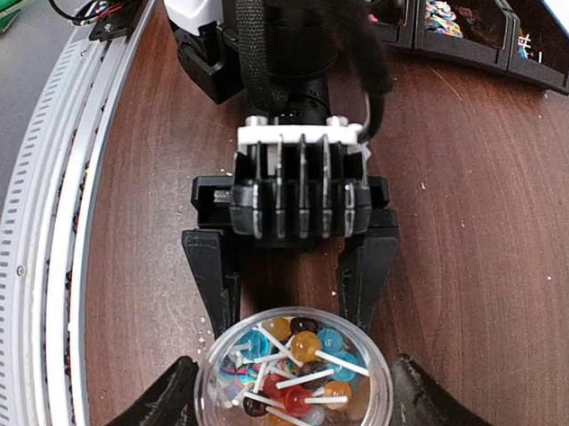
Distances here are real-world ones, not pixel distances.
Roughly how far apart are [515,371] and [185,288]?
0.281 meters

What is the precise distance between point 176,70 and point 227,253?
0.771 ft

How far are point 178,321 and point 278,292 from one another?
0.077 meters

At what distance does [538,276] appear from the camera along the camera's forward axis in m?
0.209

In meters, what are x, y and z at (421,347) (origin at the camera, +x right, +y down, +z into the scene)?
(0.101, 0.100, 0.196)

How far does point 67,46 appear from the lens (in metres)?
0.315

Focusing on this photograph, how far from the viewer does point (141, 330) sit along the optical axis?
0.663ft

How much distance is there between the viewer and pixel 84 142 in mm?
258

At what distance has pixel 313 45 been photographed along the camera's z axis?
5.25 inches

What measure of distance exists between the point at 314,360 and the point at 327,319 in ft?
0.068

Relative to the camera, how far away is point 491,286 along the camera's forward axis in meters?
0.208

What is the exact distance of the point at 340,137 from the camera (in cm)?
8.8

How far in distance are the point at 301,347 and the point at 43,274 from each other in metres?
0.242

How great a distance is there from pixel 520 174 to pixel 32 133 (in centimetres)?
53.6

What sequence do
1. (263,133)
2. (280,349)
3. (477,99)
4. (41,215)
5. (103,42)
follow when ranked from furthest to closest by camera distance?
1. (103,42)
2. (477,99)
3. (41,215)
4. (280,349)
5. (263,133)

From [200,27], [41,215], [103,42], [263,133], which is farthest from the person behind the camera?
[103,42]

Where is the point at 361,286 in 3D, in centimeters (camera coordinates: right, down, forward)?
(3.7, 3.5, 14.1)

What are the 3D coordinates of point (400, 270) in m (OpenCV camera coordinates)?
(0.087, 0.043, 0.216)

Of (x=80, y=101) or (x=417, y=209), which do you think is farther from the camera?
(x=80, y=101)

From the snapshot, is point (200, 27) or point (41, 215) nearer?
point (200, 27)

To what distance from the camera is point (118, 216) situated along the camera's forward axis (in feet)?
0.763

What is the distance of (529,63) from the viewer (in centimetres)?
24.4

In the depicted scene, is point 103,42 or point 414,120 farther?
point 103,42
